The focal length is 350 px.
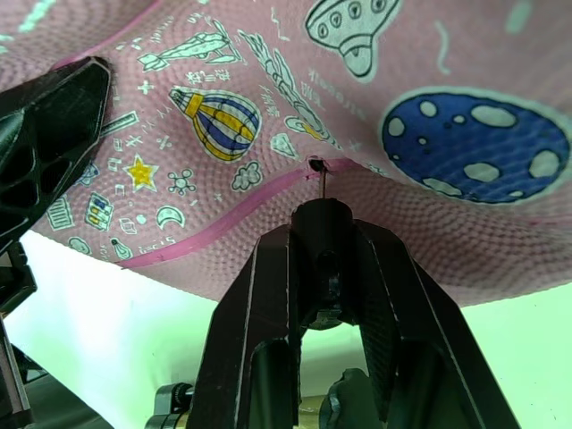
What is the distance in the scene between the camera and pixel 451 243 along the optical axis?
0.091 m

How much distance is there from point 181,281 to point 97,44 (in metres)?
0.079

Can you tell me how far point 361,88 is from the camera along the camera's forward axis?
6.2 centimetres

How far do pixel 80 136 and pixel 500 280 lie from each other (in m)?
0.120

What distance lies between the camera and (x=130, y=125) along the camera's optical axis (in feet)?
0.356

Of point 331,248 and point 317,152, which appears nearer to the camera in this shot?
point 331,248

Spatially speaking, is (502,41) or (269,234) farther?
(269,234)

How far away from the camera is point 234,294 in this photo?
70 mm

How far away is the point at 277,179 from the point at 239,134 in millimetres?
18

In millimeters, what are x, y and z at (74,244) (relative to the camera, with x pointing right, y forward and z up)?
(-72, 117, -11)

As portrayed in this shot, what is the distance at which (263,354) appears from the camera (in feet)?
0.197

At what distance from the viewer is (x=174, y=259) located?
4.64 inches

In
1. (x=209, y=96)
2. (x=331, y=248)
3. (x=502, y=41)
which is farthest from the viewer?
(x=209, y=96)

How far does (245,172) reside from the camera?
0.373ft

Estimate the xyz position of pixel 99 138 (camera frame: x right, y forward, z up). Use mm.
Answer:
(-59, 109, 23)

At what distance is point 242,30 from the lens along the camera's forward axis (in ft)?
0.275

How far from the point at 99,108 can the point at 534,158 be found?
0.110 m

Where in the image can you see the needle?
[324,189]
